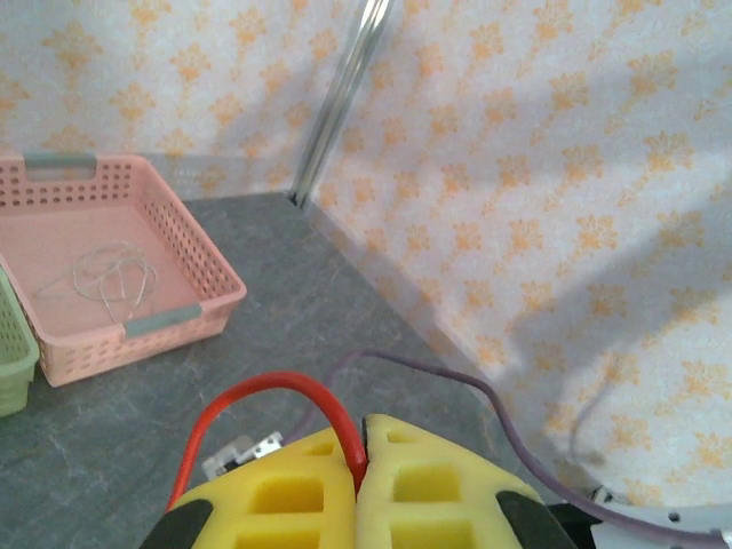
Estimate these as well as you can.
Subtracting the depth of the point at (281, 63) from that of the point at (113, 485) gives -30.3 centimeters.
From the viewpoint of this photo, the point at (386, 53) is 74.2 centimeters away.
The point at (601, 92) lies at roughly 55.7 centimeters from the camera.
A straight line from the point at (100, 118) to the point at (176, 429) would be 40.5 centimeters long.
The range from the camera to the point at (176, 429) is 45.9 centimeters.
